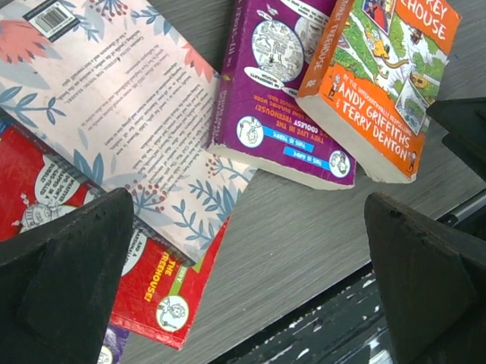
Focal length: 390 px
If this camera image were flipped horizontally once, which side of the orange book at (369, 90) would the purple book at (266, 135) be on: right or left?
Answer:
right
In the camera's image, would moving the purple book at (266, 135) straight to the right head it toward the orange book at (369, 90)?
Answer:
yes
